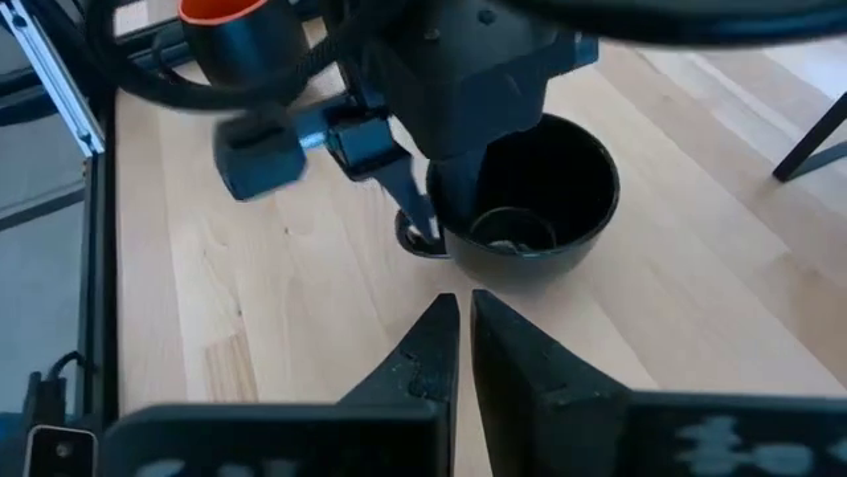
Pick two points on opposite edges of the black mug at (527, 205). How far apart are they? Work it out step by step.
True size ≈ 13.5 cm
Endpoints: (419, 255), (614, 167)
Size in the image = √((614 - 419)² + (255 - 167)²) = 214 px
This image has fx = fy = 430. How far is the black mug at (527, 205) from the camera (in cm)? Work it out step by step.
Distance from the camera = focal length · true size / size in the image = 430 · 13.5 / 214 = 27.1 cm
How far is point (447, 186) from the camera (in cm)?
24.1
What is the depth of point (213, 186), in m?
0.400
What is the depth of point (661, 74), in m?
0.404
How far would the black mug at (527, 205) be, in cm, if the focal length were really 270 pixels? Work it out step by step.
Distance from the camera = focal length · true size / size in the image = 270 · 13.5 / 214 = 17.0 cm
